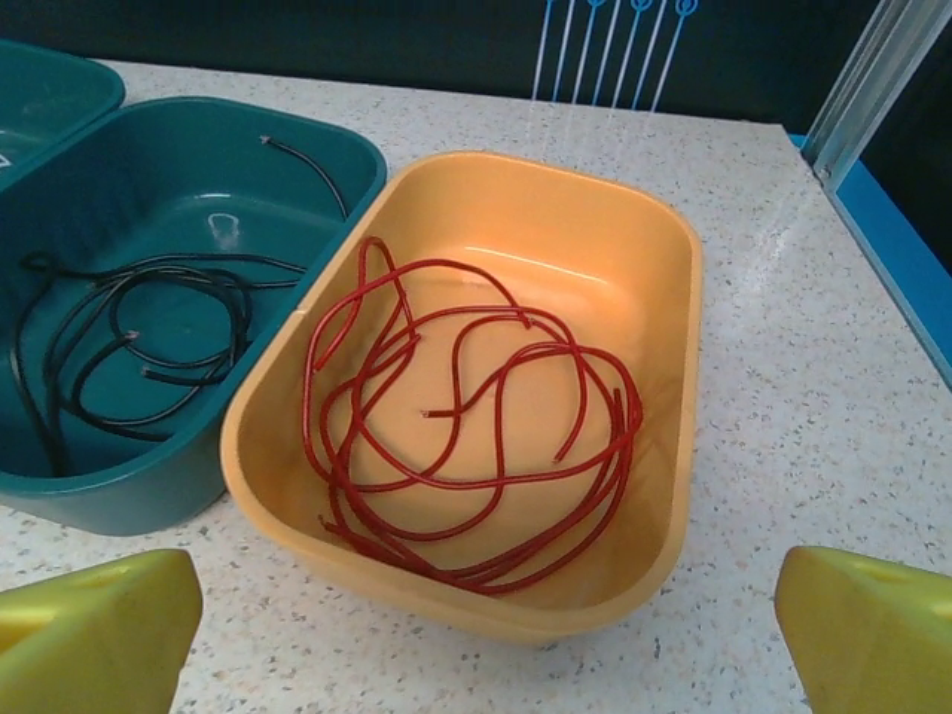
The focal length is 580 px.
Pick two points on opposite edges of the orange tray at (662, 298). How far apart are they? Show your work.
Real size ≈ 16.3 cm
Opposite edges: (288, 322), (691, 457)
Size in the image = √((691 − 288)² + (457 − 322)²) = 425 px
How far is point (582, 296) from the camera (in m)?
0.348
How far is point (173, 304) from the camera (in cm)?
31.8
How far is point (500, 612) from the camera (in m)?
0.170
